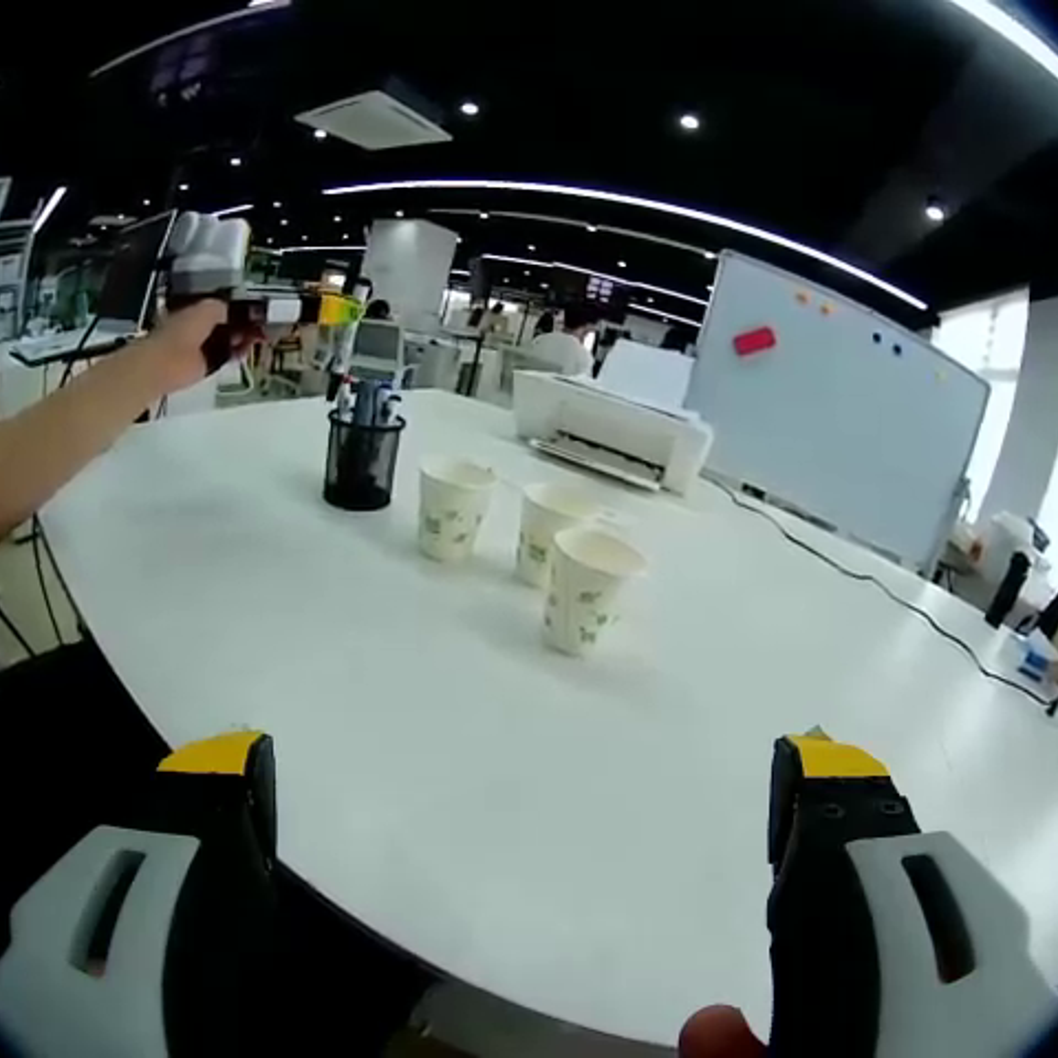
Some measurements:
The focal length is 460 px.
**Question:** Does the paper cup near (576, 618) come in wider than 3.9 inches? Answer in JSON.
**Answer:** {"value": false}

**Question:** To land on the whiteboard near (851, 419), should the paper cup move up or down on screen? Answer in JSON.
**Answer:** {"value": "up"}

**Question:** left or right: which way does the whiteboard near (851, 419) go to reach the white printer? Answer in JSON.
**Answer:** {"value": "left"}

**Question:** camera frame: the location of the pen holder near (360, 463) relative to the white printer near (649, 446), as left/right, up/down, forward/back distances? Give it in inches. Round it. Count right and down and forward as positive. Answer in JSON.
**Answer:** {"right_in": -17, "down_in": 4, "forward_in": -17}

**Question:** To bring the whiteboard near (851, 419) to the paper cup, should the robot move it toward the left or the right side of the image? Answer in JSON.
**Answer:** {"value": "left"}

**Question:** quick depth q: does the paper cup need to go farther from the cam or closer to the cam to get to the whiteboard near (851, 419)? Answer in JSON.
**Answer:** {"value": "farther"}

